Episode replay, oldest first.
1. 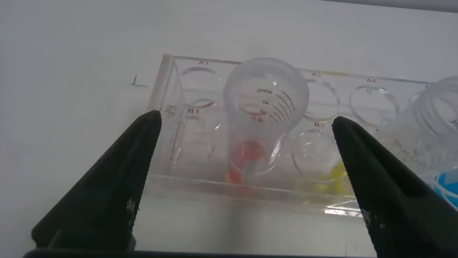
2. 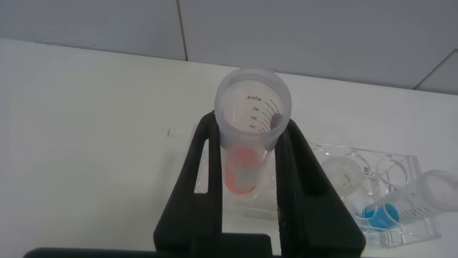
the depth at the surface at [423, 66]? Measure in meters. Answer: 0.359
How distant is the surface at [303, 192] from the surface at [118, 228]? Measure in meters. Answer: 0.262
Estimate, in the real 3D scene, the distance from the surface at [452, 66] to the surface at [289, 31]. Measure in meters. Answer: 0.253
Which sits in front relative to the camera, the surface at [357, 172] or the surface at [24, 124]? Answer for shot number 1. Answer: surface at [357, 172]
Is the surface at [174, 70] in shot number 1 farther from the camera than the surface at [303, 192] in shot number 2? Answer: yes
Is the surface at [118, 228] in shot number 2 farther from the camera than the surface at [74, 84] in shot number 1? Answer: yes
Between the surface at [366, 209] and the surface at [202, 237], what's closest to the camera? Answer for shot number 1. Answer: surface at [366, 209]
